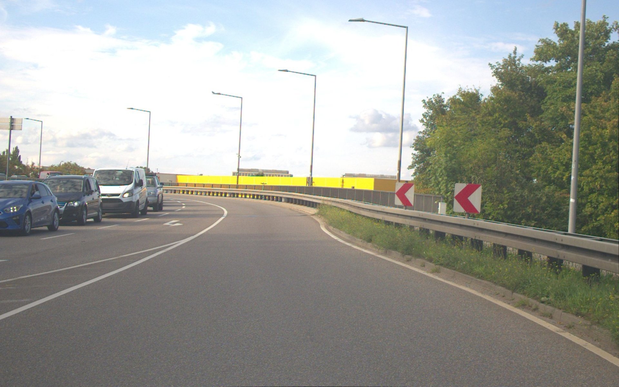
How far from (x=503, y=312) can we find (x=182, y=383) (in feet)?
18.3

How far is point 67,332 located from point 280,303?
3.23 meters

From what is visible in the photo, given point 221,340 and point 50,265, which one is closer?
point 221,340

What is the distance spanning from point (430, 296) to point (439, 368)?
17.7 feet

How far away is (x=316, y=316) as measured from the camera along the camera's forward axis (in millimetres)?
11989

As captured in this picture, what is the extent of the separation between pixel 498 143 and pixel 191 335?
87.6 feet

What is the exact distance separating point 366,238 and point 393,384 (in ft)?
57.3

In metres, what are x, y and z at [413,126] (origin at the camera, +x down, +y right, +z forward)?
(-2.82, 4.75, 49.70)

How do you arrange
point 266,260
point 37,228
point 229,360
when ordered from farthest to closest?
1. point 37,228
2. point 266,260
3. point 229,360

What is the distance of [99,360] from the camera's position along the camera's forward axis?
891 cm

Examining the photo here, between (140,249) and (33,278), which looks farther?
(140,249)

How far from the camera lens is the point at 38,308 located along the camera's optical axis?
1256cm

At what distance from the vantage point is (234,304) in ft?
42.7

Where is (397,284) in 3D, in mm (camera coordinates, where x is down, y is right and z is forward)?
(1354, 1280, 15785)

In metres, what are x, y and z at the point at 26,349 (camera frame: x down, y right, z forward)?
(1.38, -2.45, 9.62)

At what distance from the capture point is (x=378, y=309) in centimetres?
1268

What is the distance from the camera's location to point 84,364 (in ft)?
29.0

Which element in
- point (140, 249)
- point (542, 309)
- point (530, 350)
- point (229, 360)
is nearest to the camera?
point (229, 360)

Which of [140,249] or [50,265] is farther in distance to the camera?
[140,249]

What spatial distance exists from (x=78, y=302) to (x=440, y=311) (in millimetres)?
4279

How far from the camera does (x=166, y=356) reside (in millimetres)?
9248

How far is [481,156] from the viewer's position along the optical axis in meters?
34.2

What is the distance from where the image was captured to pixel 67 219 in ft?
104
